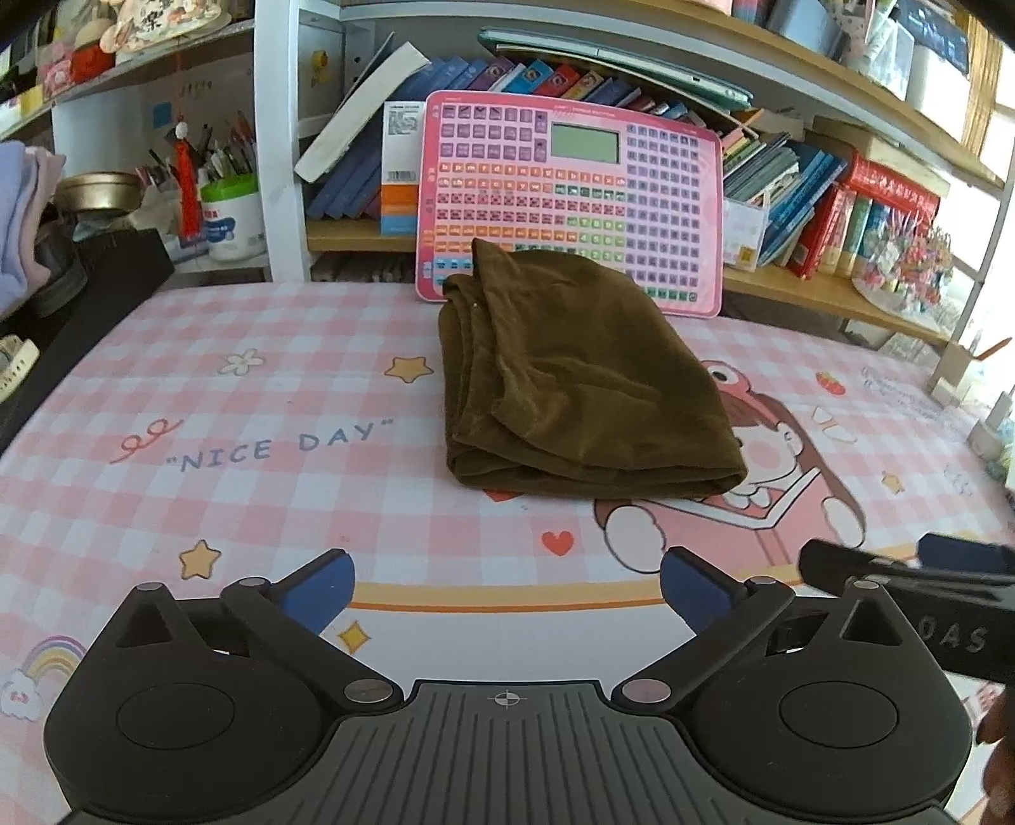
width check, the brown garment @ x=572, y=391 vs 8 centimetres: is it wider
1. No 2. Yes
2.
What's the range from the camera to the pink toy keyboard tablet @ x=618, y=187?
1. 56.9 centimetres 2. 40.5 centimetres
2.
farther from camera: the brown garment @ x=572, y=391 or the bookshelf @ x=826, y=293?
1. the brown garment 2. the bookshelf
2.
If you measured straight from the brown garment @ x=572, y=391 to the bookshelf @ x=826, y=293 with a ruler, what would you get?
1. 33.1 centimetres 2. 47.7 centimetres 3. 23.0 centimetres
2.
